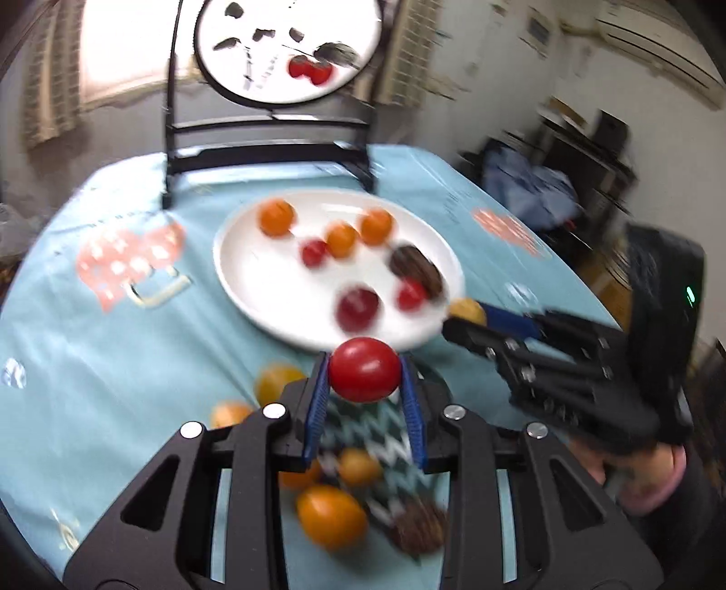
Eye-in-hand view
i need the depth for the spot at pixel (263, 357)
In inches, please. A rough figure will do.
8 inches.
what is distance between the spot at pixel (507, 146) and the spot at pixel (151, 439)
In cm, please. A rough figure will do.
147 centimetres.
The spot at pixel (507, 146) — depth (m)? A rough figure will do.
1.07 metres.
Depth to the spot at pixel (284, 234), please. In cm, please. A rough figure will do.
31 centimetres.
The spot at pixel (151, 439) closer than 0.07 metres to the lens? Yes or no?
No.
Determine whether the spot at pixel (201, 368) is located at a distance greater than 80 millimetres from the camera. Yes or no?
Yes.
